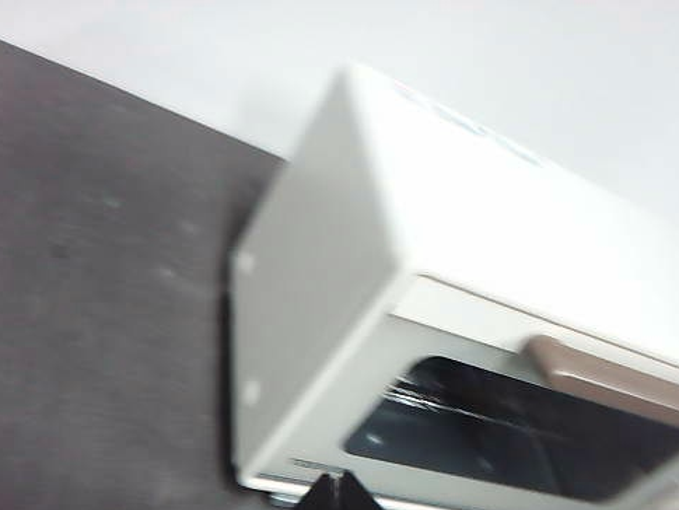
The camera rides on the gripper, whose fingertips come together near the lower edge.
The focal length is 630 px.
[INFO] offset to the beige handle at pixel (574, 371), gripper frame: Right 11 cm; down 5 cm; forward 16 cm.
